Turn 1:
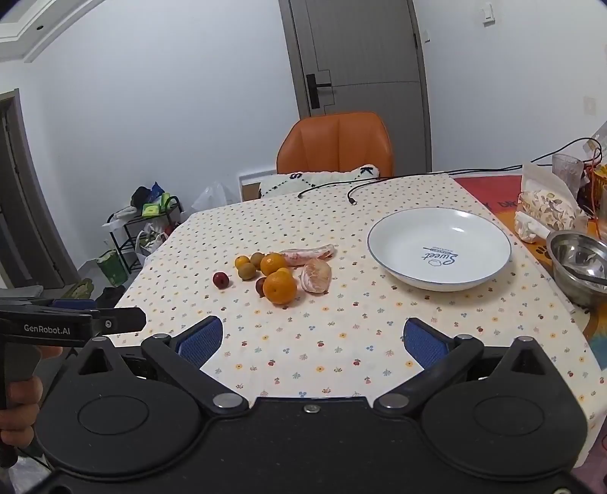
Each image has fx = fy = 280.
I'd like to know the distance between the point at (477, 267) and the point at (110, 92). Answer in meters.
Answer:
Roughly 2.428m
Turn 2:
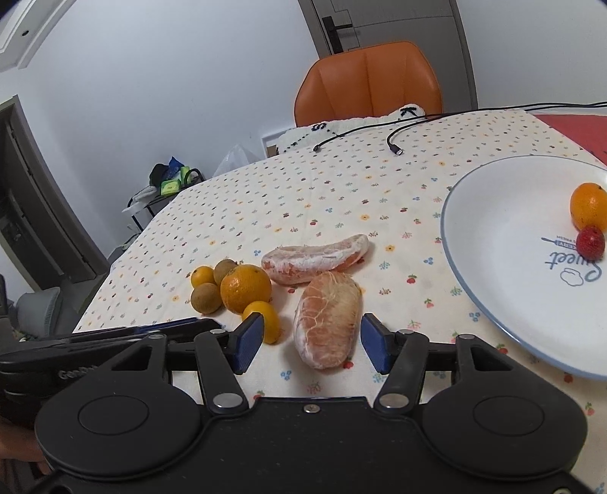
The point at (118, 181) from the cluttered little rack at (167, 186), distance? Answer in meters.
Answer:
Roughly 0.704m
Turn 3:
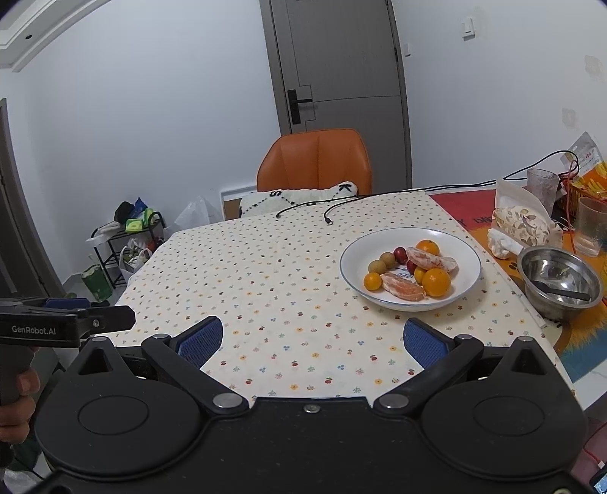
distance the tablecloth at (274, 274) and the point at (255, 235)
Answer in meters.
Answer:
Roughly 0.179m
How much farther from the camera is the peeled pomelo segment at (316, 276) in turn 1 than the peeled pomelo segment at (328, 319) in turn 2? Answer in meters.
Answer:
0.213m
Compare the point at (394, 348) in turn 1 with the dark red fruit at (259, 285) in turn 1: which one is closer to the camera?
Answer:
The point at (394, 348) in turn 1
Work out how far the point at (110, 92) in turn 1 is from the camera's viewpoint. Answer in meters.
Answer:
Roughly 1.484m
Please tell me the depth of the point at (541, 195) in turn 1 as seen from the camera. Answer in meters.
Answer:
Roughly 0.378m
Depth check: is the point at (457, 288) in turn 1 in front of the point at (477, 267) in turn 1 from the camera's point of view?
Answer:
Yes
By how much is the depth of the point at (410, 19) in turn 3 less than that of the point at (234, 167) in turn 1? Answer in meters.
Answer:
0.662m
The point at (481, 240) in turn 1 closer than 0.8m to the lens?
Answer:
Yes
